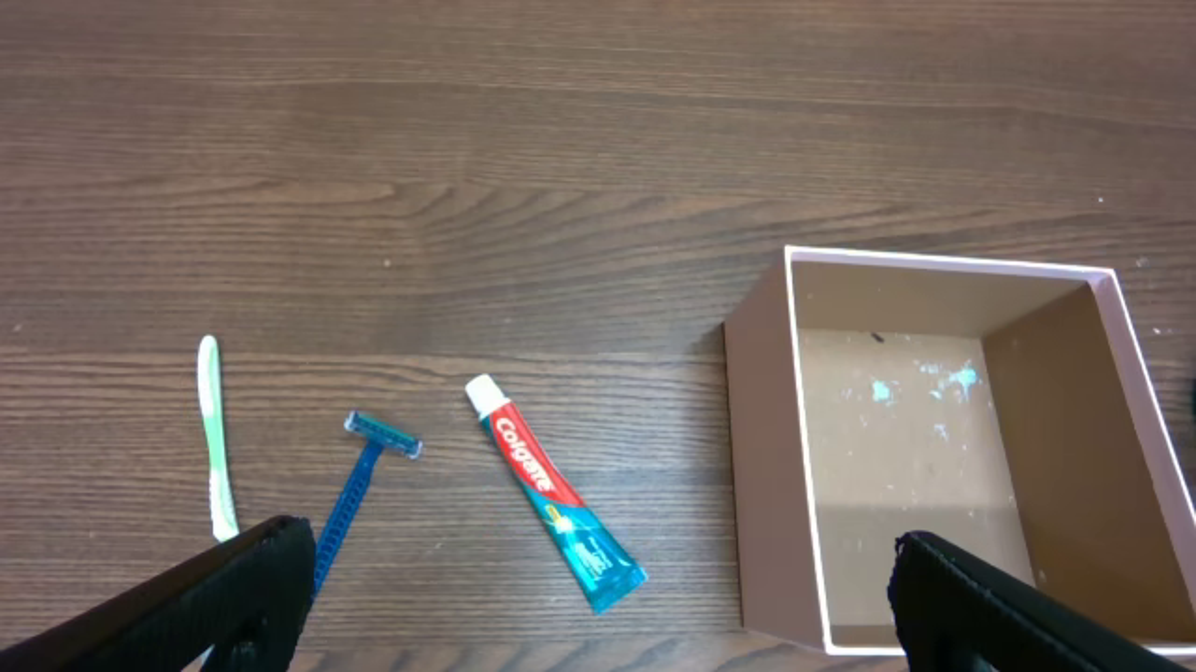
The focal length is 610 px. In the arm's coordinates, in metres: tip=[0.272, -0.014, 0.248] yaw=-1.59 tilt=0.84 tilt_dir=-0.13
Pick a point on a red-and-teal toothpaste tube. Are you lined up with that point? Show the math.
Red-and-teal toothpaste tube: pixel (555, 518)
Going straight down, the gripper lands at: (540, 570)
Offset right in the picture: about 0.006 m
Offset up in the picture: about 0.027 m
Picture right, in the arm's axes = (cos(yaw), sin(yaw)) = (cos(-1.59), sin(-1.59)) = (-0.019, -1.000)
Picture up, in the arm's axes = (-sin(yaw), cos(yaw)) = (1.000, -0.019)
Move = offset right * picture right + offset up * picture up = 0.006 * (-0.019, -1.000) + 0.027 * (1.000, -0.019) = (0.027, -0.007) m
New position = tip + move = (0.272, -0.014) + (0.027, -0.007) = (0.299, -0.021) m
Distance to move = sqrt(0.027^2 + (-0.007)^2) = 0.028 m
Lined up (within 0.02 m)? 0.028 >= 0.02, so no
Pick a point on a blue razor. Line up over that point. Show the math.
Blue razor: pixel (355, 495)
Going straight down, the gripper lands at: (540, 570)
Offset right in the picture: about -0.103 m
Offset up in the picture: about 0.037 m
Picture right, in the arm's axes = (cos(yaw), sin(yaw)) = (cos(-1.59), sin(-1.59)) = (-0.019, -1.000)
Picture up, in the arm's axes = (-sin(yaw), cos(yaw)) = (1.000, -0.019)
Move = offset right * picture right + offset up * picture up = -0.103 * (-0.019, -1.000) + 0.037 * (1.000, -0.019) = (0.039, 0.102) m
New position = tip + move = (0.272, -0.014) + (0.039, 0.102) = (0.311, 0.088) m
Distance to move = sqrt(0.039^2 + 0.102^2) = 0.109 m
Lined up already (within 0.02 m)? 0.109 >= 0.02, so no
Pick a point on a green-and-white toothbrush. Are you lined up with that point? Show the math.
Green-and-white toothbrush: pixel (217, 439)
Going straight down, the gripper lands at: (540, 570)
Offset right in the picture: about -0.181 m
Offset up in the picture: about 0.066 m
Picture right, in the arm's axes = (cos(yaw), sin(yaw)) = (cos(-1.59), sin(-1.59)) = (-0.019, -1.000)
Picture up, in the arm's axes = (-sin(yaw), cos(yaw)) = (1.000, -0.019)
Move = offset right * picture right + offset up * picture up = -0.181 * (-0.019, -1.000) + 0.066 * (1.000, -0.019) = (0.069, 0.180) m
New position = tip + move = (0.272, -0.014) + (0.069, 0.180) = (0.341, 0.166) m
Distance to move = sqrt(0.069^2 + 0.180^2) = 0.193 m
Lined up (within 0.02 m)? 0.193 >= 0.02, so no
